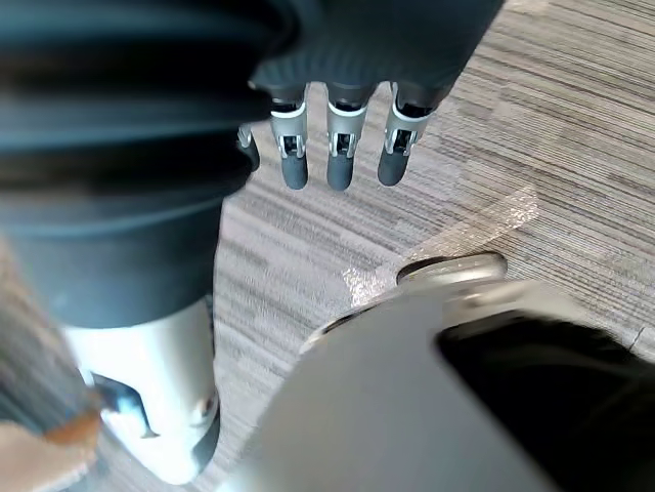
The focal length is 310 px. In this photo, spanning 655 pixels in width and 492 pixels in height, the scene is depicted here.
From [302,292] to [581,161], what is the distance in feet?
1.748

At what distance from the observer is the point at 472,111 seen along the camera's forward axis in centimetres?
53.8

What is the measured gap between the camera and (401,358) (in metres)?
0.104

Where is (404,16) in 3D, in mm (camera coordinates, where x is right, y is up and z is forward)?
(18, 50, 64)

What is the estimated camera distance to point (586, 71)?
19.08 inches

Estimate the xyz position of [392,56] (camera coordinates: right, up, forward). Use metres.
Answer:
(0.017, 0.048, 0.074)

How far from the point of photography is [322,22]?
2.37 inches

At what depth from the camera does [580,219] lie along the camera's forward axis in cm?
49.9

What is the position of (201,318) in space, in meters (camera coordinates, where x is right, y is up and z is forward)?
(-0.027, -0.013, 0.069)

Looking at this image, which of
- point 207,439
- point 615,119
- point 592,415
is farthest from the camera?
point 615,119

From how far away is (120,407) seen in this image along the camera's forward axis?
0.261 ft

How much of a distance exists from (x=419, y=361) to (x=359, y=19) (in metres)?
0.095

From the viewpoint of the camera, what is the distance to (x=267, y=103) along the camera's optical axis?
0.215ft

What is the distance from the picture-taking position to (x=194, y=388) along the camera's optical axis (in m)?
0.072

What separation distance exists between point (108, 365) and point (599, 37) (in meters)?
0.742

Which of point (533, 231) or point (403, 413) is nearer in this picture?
point (403, 413)

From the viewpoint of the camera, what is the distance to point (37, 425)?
2.937 ft

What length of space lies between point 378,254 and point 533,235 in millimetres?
258

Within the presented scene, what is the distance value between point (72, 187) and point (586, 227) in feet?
2.135

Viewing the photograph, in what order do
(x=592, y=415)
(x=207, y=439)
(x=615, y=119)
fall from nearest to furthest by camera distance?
(x=592, y=415) < (x=207, y=439) < (x=615, y=119)

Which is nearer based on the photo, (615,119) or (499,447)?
(499,447)

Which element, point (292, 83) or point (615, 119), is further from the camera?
point (615, 119)

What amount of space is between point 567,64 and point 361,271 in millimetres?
478
